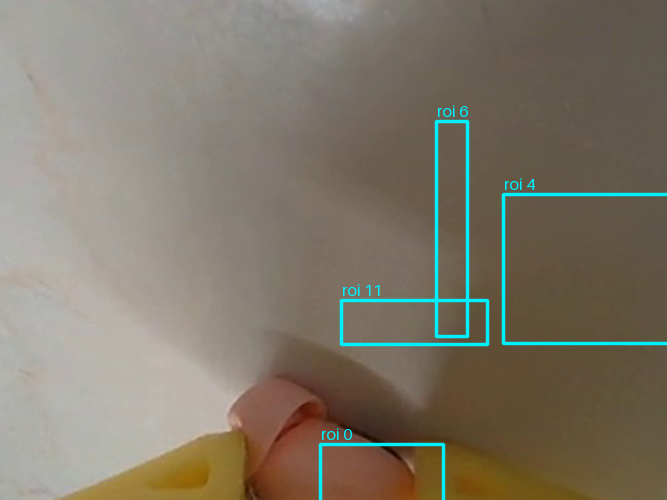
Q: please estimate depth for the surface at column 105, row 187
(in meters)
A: Approx. 0.086 metres
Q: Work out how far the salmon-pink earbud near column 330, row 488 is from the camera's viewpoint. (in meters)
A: Approx. 0.084 metres
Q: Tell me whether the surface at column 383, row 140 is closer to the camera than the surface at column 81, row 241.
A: Yes
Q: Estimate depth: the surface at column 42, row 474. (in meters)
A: Approx. 0.142 metres
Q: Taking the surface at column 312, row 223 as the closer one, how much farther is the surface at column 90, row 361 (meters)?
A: Approx. 0.033 metres
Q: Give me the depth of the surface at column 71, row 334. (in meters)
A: Approx. 0.108 metres
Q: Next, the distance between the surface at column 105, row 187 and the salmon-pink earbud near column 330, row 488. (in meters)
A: Approx. 0.039 metres
